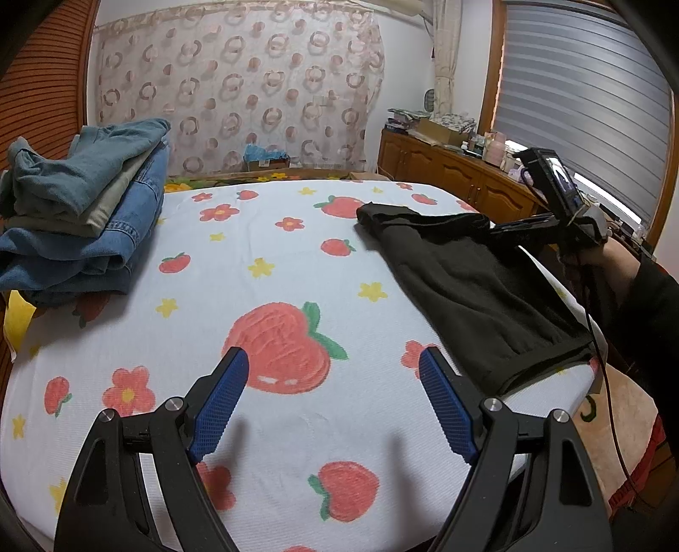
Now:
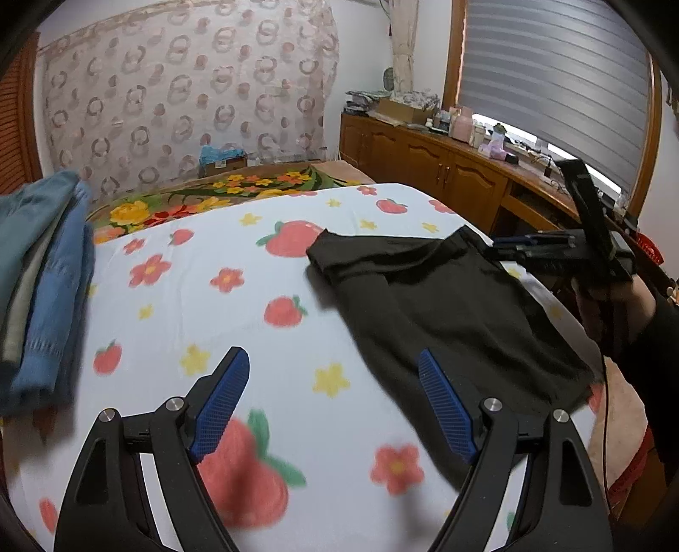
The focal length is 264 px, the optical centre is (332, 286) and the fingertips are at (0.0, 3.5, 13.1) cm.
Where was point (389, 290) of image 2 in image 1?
[420, 239]
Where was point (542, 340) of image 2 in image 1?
[543, 299]
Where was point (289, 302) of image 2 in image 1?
[341, 243]
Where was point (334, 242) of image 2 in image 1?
[379, 208]
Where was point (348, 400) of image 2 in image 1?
[385, 305]
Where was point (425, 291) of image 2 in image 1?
[447, 250]
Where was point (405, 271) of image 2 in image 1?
[433, 229]
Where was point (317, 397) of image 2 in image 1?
[360, 301]
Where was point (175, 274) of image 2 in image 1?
[243, 217]
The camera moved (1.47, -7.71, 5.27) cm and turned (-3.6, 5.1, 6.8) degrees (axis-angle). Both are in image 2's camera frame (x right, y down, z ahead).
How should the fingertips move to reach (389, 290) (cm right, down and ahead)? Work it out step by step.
Match in image 1: (420, 239)
Lens distortion: small
Corrected for the turn = (420, 239) rotated by (3.6, -5.1, -6.8) degrees = (389, 214)
Parallax in y = 214 - 290 = -76 px
Pixels from centre = 214 - 286 = -72 px
Depth = (focal length · move down - pixels from centre · move ahead) / parallax = (264 · (-7.71) - (-72) · 5.27) / (-76) = (-2035.44 - (-379.44)) / (-76) = -1656 / (-76) = 21.8 cm
Right of the camera = (x - centre x) · depth / focal length = (389 - 332) · 21.8 / 264 = 4.7 cm
Down from the camera = (y - centre y) · depth / focal length = (290 - 286) · 21.8 / 264 = 0.3 cm
Offset = (right, down, depth) - fingertips = (4.7, 0.3, 21.8) - (0.0, 3.5, 13.1) = (4.7, -3.2, 8.7) cm
Between the fingers? no
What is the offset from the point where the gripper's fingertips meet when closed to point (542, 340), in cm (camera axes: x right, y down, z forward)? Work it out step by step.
Match in image 1: (543, 299)
Lens distortion: too large to triangulate
Estimated depth ≈ 19.3 cm
Right of the camera ≈ 20.5 cm
Down from the camera ≈ 5.3 cm
Offset = (right, down, depth) - fingertips = (20.5, 5.3, 19.3) - (0.0, 3.5, 13.1) = (20.5, 1.8, 6.2) cm
Between the fingers? no
